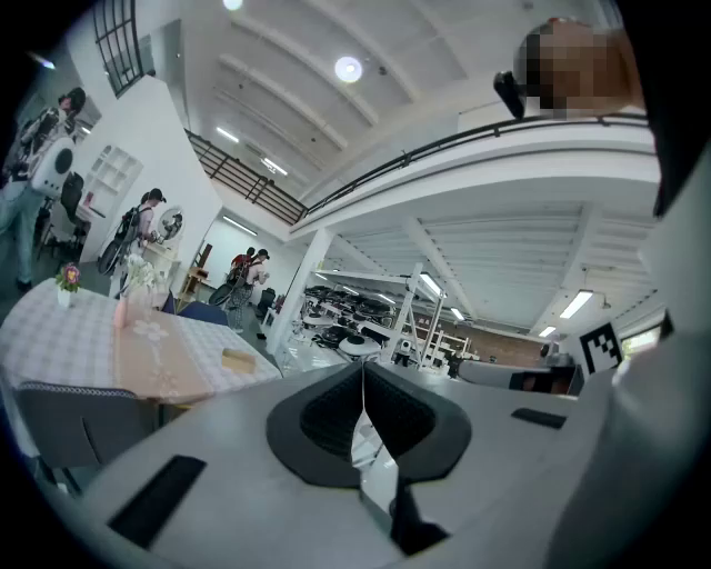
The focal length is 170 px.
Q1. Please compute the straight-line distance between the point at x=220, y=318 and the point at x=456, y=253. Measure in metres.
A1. 3.03m

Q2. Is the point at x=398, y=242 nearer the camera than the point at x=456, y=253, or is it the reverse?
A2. the point at x=456, y=253

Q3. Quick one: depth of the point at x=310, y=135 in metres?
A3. 4.42m

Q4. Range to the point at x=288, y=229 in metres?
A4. 4.70m

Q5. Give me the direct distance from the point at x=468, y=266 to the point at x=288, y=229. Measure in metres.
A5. 4.70m

